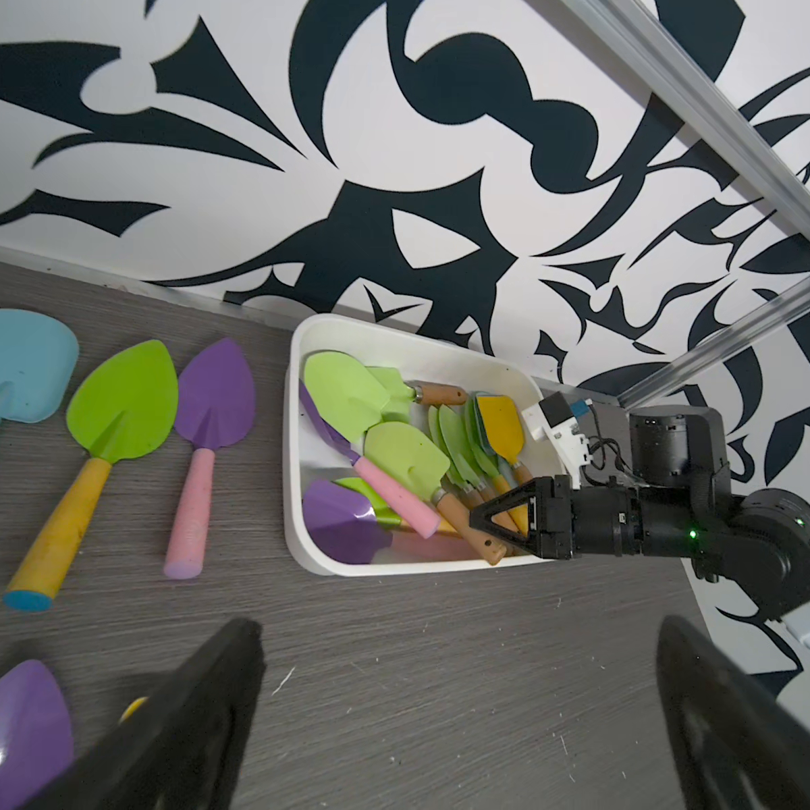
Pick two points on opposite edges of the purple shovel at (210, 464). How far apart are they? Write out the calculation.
Real size: about 21.1 cm
Edge pixels: (200, 571), (222, 339)
Apparent size = sqrt((222 - 200)^2 + (571 - 339)^2) = 233 px
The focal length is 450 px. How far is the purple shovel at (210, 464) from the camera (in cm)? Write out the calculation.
Depth = focal length * real size / apparent size = 450 * 21.1 / 233 = 40.8 cm
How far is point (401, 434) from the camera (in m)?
0.505
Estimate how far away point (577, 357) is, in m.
0.810
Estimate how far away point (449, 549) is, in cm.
48.1
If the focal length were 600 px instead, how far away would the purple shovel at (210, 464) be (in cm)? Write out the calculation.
Depth = focal length * real size / apparent size = 600 * 21.1 / 233 = 54.3 cm
